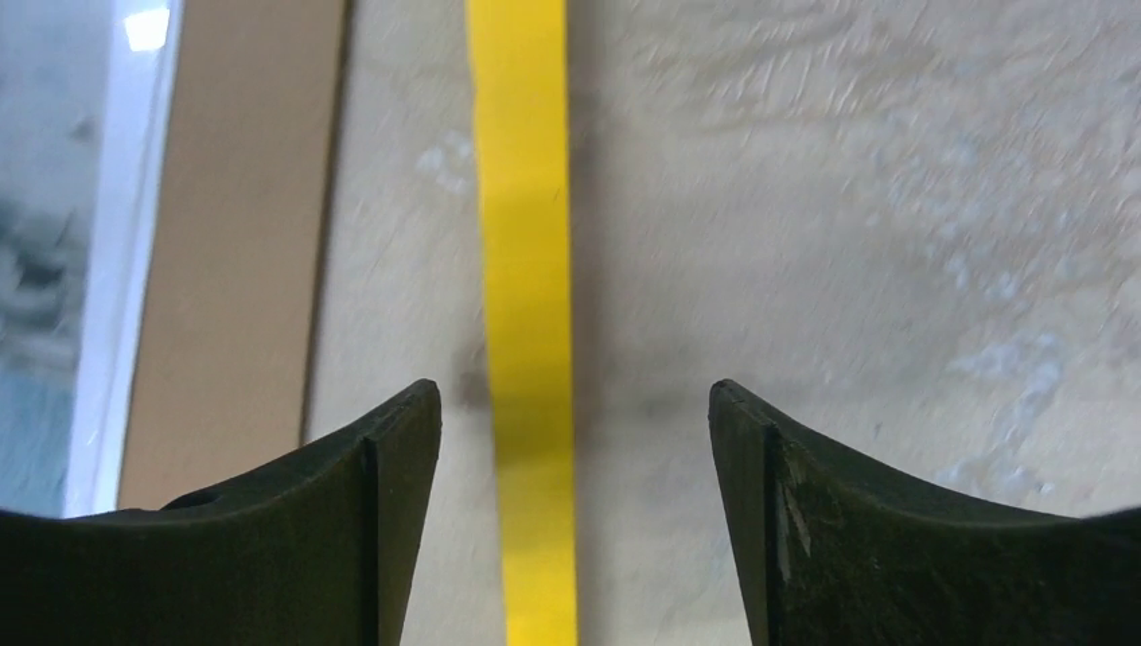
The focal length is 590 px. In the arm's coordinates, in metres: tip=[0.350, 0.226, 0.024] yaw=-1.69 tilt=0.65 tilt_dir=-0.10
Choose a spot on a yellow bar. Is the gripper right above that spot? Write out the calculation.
Yellow bar: at (517, 27)
Spot straight below the gripper: (575, 392)
Offset right in the image ≈ -0.012 m
Offset up in the image ≈ 0.085 m
Image right, in the arm's axes = (cos(yaw), sin(yaw)) = (cos(-1.69), sin(-1.69)) = (-0.119, -0.993)
Image up, in the arm's axes = (-sin(yaw), cos(yaw)) = (0.993, -0.119)
Move = offset right × image right + offset up × image up = -0.012 × (-0.119, -0.993) + 0.085 × (0.993, -0.119) = (0.086, 0.002) m
Goal = tip + move = (0.350, 0.226) + (0.086, 0.002) = (0.436, 0.228) m
Distance to move = √(0.086² + 0.002²) = 0.086 m
Lined up (within 0.02 m)? 0.086 ≥ 0.02, so no
